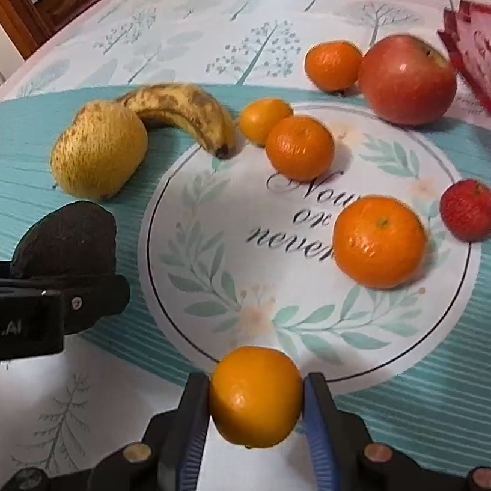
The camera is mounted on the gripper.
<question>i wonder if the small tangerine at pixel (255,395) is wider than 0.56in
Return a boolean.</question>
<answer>true</answer>
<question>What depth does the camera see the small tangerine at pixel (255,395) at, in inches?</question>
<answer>About 4.0in from the camera.</answer>
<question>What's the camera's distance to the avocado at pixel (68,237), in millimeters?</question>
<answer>Its depth is about 160mm.</answer>
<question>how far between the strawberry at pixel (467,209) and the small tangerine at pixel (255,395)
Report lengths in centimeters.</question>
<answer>I get 14.3cm.</answer>
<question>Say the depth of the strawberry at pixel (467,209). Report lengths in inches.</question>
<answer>The strawberry at pixel (467,209) sits about 6.4in away.</answer>
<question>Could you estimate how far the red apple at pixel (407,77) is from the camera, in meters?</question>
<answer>About 0.181m.</answer>
